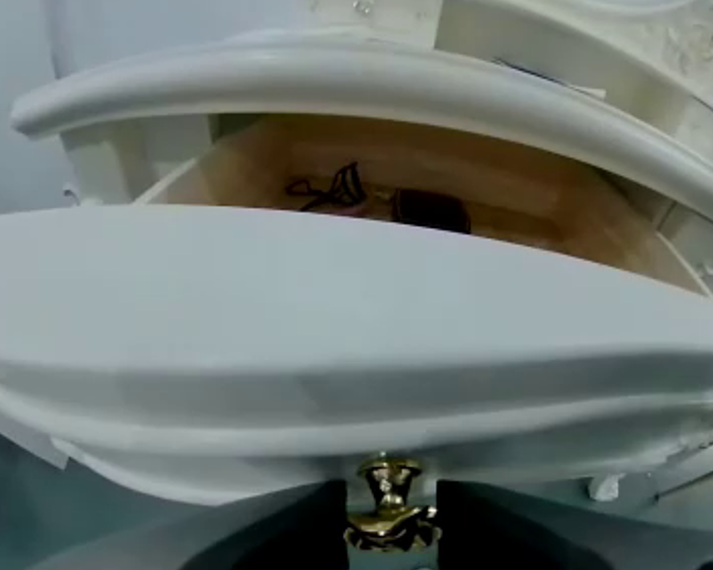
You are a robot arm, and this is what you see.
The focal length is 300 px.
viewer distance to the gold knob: 7.5 cm
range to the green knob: Not in view
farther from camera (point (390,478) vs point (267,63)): Point (267,63)
